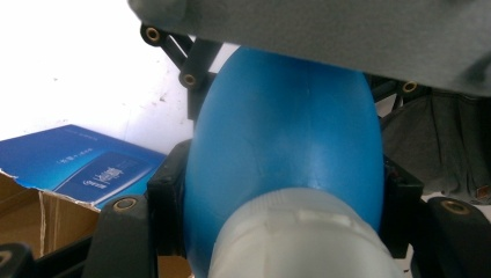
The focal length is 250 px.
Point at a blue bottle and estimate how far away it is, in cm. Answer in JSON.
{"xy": [287, 134], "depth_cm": 7.0}
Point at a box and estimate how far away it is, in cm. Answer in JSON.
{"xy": [71, 167], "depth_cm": 26.9}
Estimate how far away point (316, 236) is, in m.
0.050
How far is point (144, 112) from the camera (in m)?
0.366
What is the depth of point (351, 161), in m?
0.072
